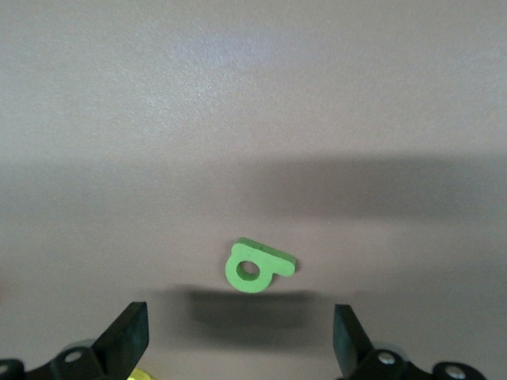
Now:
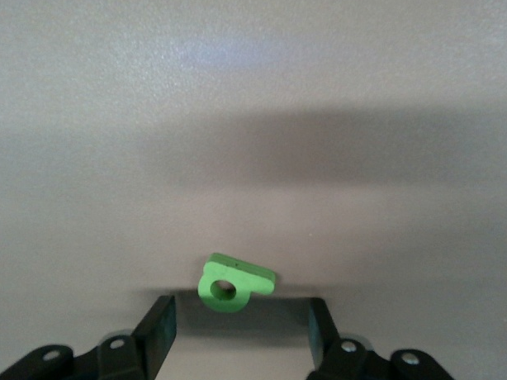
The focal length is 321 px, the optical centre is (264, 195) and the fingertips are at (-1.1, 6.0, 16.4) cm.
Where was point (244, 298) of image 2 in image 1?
[267, 278]
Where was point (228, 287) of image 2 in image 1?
[252, 270]
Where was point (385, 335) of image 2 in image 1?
[399, 333]
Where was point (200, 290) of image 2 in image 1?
[227, 270]
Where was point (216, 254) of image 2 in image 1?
[243, 238]
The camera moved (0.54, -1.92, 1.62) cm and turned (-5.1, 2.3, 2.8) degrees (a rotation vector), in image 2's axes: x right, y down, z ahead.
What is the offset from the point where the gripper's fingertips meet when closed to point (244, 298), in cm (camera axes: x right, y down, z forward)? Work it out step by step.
In image 1: (267, 278)
Lens distortion: small
Without the rotation = (267, 278) rotated by (5.1, -2.3, -2.8) degrees = (257, 248)
Parallax in y = 248 - 298 = -50 px
Pixels from centre = 248 - 195 = 53 px
Depth = (focal length · move down - pixels from centre · move ahead) / parallax = (321 · (-1.92) - 53 · 1.62) / (-50) = (-616.32 - 85.86) / (-50) = -702.18 / (-50) = 14.0 cm
Right of the camera = (x - centre x) · depth / focal length = (244 - 264) · 14.0 / 321 = -0.9 cm
Down from the camera = (y - centre y) · depth / focal length = (298 - 195) · 14.0 / 321 = 4.5 cm
Offset = (right, down, depth) - fingertips = (-0.9, 4.5, 14.0) - (-1.1, 6.0, 16.4) = (0.2, -1.5, -2.4) cm
Would closing now pinch that exact spot? maybe
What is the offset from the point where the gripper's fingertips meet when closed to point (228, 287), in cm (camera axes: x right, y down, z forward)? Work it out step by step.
In image 1: (252, 270)
Lens distortion: small
Without the rotation = (252, 270) rotated by (5.1, -2.3, -2.8) degrees = (242, 241)
Parallax in y = 241 - 287 = -46 px
Pixels from centre = 241 - 195 = 46 px
Depth = (focal length · move down - pixels from centre · move ahead) / parallax = (321 · (-1.92) - 46 · 1.62) / (-46) = (-616.32 - 74.52) / (-46) = -690.84 / (-46) = 15.0 cm
Right of the camera = (x - centre x) · depth / focal length = (228 - 264) · 15.0 / 321 = -1.7 cm
Down from the camera = (y - centre y) · depth / focal length = (287 - 195) · 15.0 / 321 = 4.3 cm
Offset = (right, down, depth) - fingertips = (-1.7, 4.3, 15.0) - (-1.1, 6.0, 16.4) = (-0.6, -1.7, -1.4) cm
Would closing now pinch that exact spot? no
